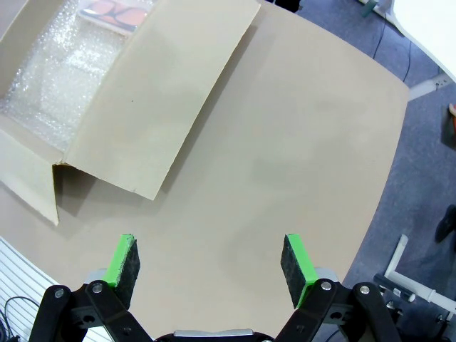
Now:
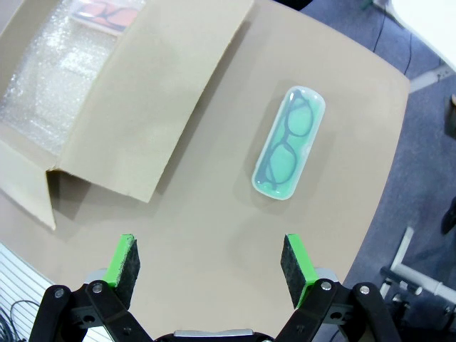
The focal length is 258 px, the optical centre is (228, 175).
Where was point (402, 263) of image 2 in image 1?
[396, 270]
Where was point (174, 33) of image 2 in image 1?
[183, 35]
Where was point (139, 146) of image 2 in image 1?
[146, 144]
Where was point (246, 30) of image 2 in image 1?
[253, 35]
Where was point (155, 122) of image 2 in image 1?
[162, 121]
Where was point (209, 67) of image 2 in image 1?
[217, 69]
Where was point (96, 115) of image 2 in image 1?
[105, 112]
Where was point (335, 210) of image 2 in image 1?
[335, 213]
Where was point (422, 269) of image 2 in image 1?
[415, 277]
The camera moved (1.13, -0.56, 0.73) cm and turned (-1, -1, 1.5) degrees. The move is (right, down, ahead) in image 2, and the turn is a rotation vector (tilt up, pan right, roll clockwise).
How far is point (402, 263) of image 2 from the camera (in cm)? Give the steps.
Match in image 1: (396, 270)
Lens distortion: too large to triangulate
Depth ≈ 126.5 cm
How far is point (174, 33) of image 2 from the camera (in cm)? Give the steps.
Match in image 1: (183, 35)
Lens distortion: too large to triangulate
Depth ≈ 28.7 cm
